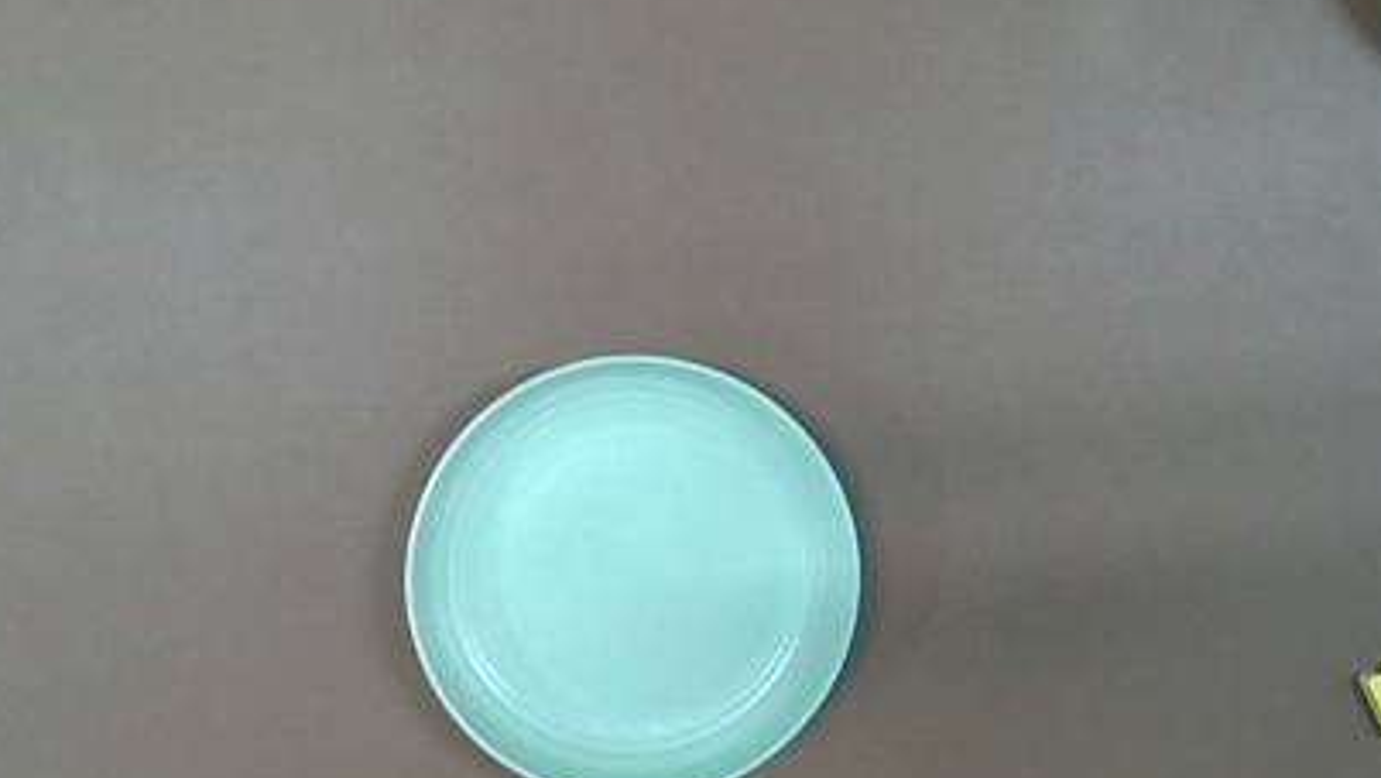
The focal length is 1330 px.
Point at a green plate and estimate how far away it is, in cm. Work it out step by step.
Location: (635, 543)
Edges: (406, 579), (858, 579)
Size in pixels = 858 - 406 = 452 px
True size ~ 20.0 cm
Distance = focal length * true size / size in pixels = 1330 * 20.0 / 452 = 58.8 cm
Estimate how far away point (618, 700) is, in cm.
61.0
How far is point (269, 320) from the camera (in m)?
0.600
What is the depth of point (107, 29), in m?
0.589
